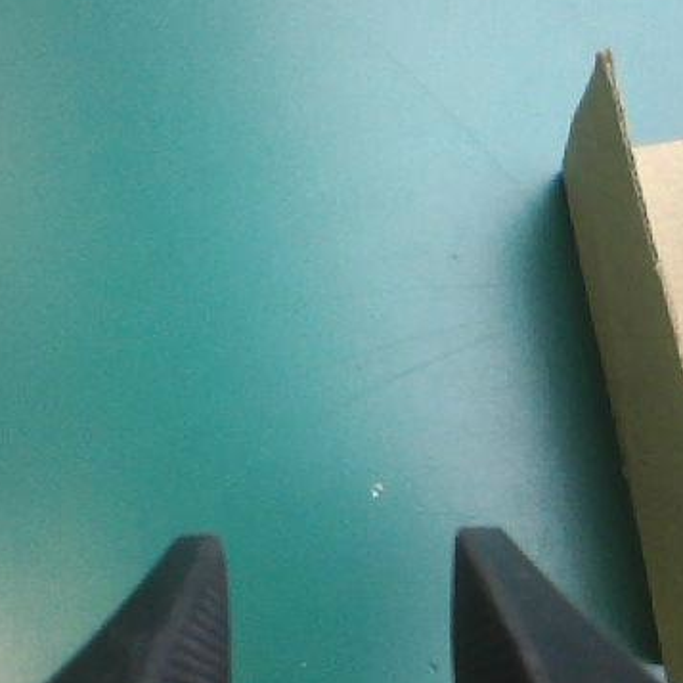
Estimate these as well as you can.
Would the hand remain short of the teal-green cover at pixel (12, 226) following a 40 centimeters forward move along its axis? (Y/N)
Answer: N
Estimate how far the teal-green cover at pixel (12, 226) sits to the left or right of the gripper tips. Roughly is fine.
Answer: It comes to 12 centimeters to the left.
